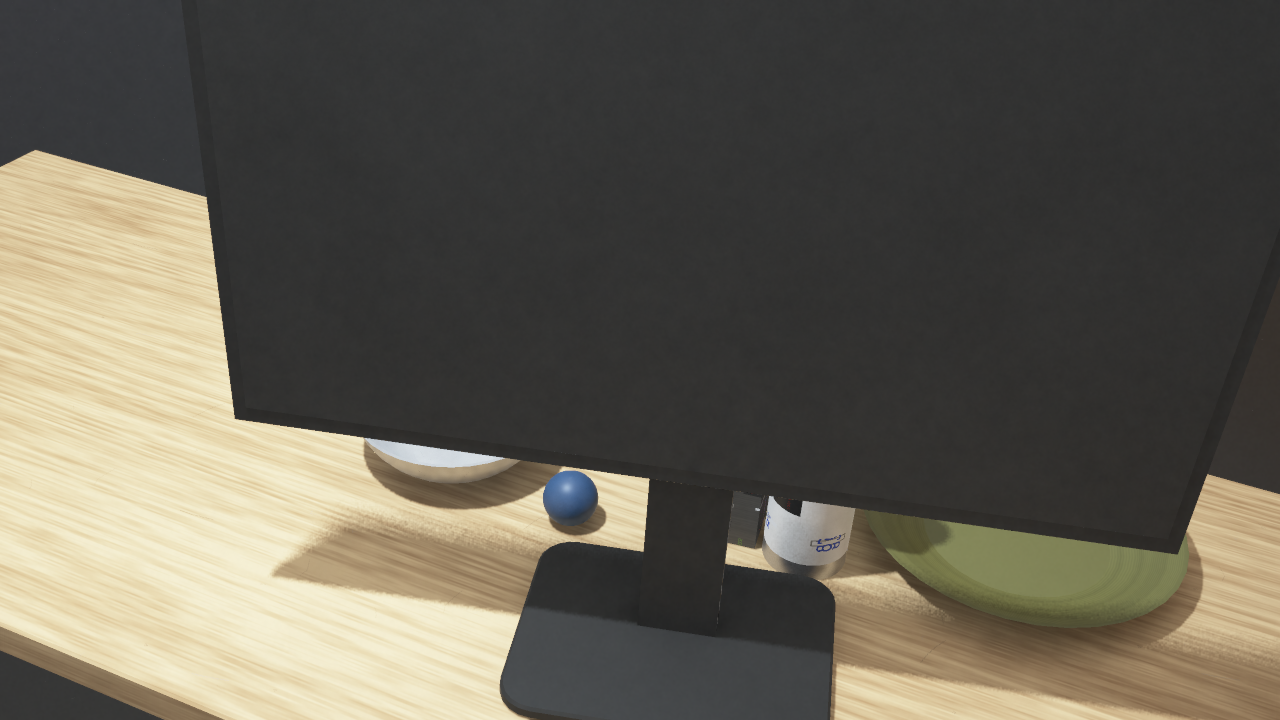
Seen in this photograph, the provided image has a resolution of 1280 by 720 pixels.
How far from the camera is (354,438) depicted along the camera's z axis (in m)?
1.127

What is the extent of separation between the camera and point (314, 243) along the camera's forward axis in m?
0.810

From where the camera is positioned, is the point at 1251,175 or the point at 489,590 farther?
the point at 489,590

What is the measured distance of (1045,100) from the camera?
695 millimetres

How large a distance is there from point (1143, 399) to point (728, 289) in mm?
247

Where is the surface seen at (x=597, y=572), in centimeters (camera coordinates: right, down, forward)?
(-3.1, 15.6, 99.4)

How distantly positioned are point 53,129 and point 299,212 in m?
2.609

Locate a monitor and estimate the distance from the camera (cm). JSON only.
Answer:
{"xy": [749, 279], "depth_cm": 77.8}

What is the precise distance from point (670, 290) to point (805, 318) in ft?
0.262

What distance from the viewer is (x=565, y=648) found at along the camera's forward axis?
0.928m

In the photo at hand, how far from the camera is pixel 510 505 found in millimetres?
1067

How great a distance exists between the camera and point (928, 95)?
27.68 inches

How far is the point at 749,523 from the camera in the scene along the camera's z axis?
3.375 feet

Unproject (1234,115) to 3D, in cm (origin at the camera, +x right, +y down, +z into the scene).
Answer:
(30.0, -12.3, 68.4)

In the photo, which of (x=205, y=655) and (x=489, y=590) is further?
(x=489, y=590)

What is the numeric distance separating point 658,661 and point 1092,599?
1.095ft

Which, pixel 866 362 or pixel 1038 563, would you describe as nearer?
pixel 866 362

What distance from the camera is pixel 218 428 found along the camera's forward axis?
1.128 metres
